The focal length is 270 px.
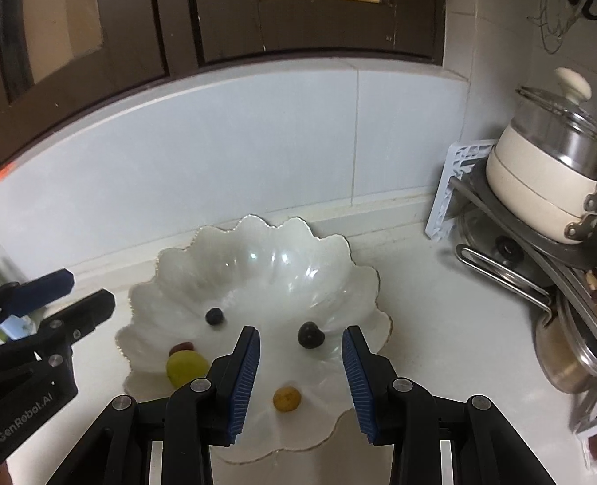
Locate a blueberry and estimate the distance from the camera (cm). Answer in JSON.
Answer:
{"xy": [214, 316], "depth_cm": 30.6}

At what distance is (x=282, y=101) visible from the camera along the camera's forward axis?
275 mm

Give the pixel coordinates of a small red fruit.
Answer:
[181,347]

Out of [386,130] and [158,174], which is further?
[386,130]

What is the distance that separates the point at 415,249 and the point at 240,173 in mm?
277

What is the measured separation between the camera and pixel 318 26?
0.889 feet

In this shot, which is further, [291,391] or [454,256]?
[454,256]

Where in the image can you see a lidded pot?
(549, 168)

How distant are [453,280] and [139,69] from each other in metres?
0.511

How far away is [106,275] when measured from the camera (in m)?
0.346

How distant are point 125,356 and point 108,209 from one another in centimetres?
19.1

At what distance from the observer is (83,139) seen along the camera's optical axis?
0.226m

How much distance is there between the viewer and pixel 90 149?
238 mm

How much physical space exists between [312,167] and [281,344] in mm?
219

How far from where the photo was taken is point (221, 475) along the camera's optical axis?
7.40 inches

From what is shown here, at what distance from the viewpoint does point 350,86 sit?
27.7cm

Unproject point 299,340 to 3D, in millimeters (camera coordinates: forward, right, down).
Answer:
(280, 1, 104)

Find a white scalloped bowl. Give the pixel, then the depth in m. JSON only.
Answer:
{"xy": [252, 256], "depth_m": 0.352}

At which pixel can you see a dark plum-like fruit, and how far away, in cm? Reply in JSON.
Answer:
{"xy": [311, 334], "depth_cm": 27.6}

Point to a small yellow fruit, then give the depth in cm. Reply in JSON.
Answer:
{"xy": [287, 398], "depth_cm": 22.6}

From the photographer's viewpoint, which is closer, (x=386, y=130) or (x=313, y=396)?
(x=313, y=396)

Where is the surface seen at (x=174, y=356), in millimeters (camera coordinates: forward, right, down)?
(236, -125, 112)

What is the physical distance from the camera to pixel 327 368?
0.256 metres
